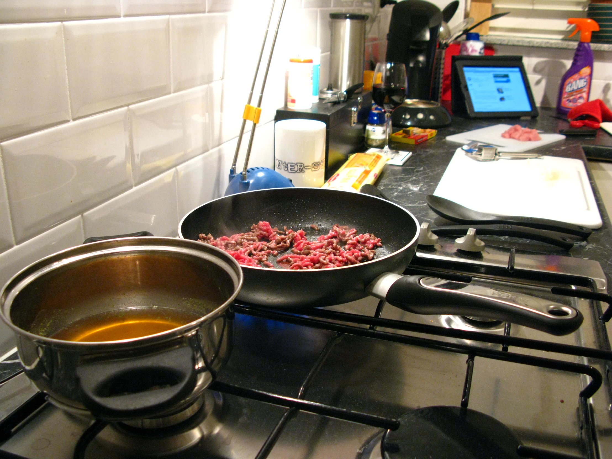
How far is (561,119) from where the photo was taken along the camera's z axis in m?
1.96

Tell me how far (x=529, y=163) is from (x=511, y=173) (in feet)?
0.38

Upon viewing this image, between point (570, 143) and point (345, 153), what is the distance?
82 cm

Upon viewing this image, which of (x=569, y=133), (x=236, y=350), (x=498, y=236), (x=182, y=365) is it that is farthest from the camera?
(x=569, y=133)

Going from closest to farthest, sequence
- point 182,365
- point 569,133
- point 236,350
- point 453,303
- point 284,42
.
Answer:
point 182,365, point 453,303, point 236,350, point 284,42, point 569,133

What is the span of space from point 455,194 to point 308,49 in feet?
1.64

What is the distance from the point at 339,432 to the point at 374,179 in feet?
2.68

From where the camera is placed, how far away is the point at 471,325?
2.21 feet

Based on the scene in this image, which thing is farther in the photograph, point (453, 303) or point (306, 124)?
point (306, 124)

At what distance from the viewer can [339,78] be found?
1.50m

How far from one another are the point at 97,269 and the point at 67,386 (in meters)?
0.17

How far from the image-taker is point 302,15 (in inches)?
49.1

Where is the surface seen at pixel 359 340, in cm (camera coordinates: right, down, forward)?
(7, 14, 62)

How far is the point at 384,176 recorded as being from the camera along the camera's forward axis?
4.27ft

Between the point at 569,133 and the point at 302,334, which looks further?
the point at 569,133

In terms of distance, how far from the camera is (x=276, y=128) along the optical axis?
42.1 inches

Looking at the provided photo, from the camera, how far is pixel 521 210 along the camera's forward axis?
1064 millimetres

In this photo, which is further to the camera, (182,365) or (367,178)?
(367,178)

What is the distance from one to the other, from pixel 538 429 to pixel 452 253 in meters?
0.39

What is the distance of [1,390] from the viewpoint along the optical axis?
1.69 feet

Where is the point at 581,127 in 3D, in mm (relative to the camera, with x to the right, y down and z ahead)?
(993, -367, 1804)

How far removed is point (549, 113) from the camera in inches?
81.4

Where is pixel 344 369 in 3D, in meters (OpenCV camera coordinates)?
(0.04, 0.16, 0.57)
